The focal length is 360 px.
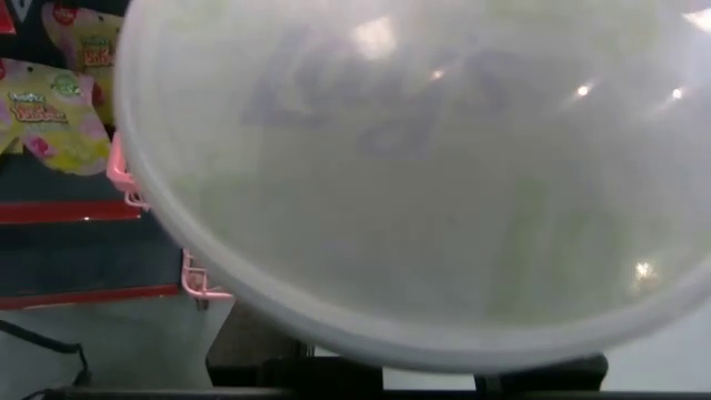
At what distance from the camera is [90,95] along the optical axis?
56.0 centimetres

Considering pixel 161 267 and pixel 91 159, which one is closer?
pixel 91 159

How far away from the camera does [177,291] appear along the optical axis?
1.016 metres

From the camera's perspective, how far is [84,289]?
0.951 m

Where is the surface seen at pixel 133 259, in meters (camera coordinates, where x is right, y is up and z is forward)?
(-0.599, -0.161, 1.001)

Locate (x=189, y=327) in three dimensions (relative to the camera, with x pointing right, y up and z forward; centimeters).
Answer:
(-46.7, -36.3, 104.7)

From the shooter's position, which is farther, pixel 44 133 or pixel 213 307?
pixel 213 307

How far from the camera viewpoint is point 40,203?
64.7 centimetres

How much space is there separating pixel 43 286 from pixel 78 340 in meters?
0.169

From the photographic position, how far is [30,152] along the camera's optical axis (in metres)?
0.681

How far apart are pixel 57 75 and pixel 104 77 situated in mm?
123

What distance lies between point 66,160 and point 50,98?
5.06 inches

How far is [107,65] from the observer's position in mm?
659

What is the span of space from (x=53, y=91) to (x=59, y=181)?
0.188 meters

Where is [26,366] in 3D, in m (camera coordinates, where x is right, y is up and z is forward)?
(-0.823, -0.417, 0.927)

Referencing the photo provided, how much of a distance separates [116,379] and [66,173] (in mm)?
615

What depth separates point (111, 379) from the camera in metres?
0.972

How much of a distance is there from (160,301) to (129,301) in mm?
81

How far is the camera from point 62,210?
0.662 meters

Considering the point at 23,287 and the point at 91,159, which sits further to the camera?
the point at 23,287

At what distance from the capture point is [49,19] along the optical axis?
61.6 centimetres
